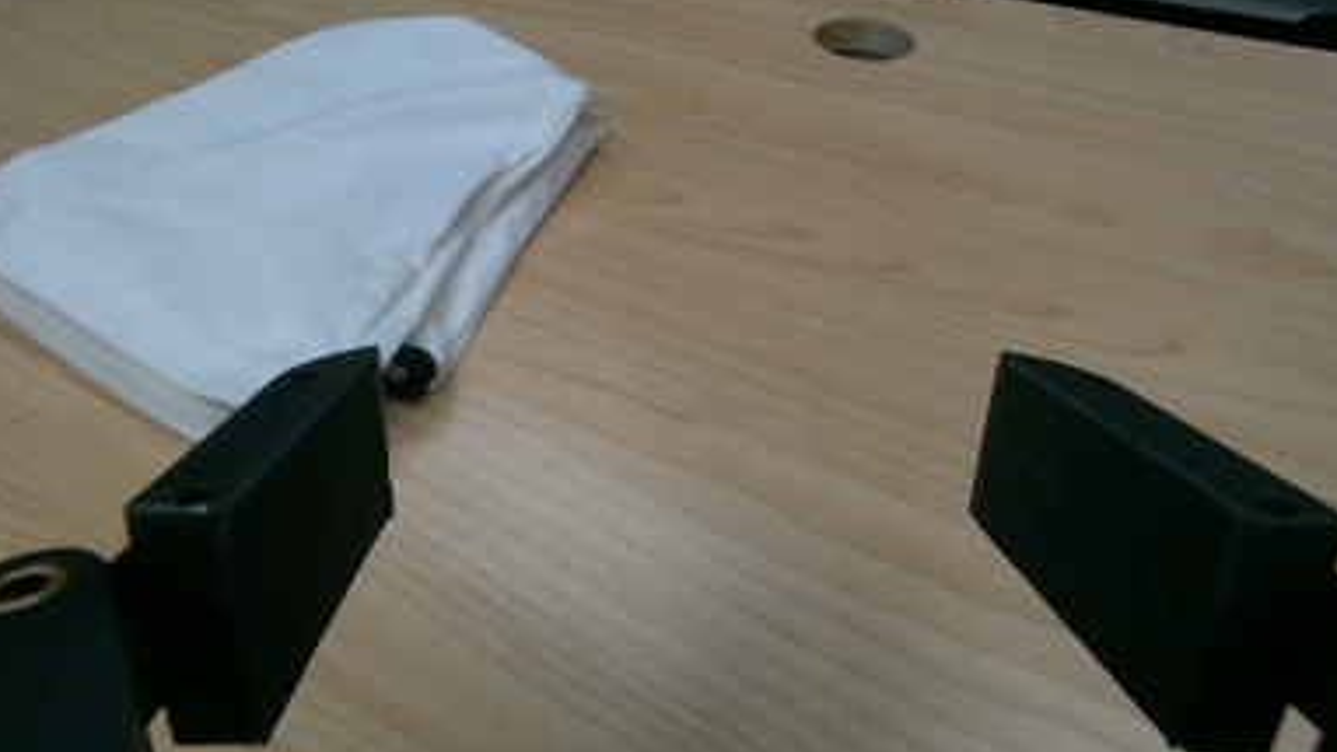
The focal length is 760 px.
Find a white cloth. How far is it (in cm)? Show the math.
Location: (285, 222)
Endpoints: (46, 343), (601, 108)
Span in pixels = √((601 - 46)² + (343 - 108)²) = 603 px
Physical span ≈ 20.3 cm
Distance from the camera = focal length · physical span / span in pixels = 760 · 20.3 / 603 = 25.6 cm
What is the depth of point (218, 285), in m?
0.23
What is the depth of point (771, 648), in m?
0.17
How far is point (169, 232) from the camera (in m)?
0.24
